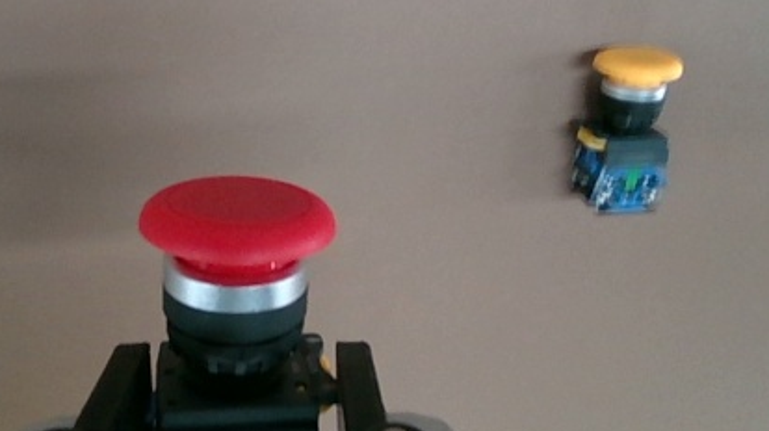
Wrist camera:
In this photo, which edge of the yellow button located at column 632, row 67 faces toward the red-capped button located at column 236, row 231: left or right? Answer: left
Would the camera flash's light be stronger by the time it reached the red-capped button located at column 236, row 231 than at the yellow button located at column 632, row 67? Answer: yes
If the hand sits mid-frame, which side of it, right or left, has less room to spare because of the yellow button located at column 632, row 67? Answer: right
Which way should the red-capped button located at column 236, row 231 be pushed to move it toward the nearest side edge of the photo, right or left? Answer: left
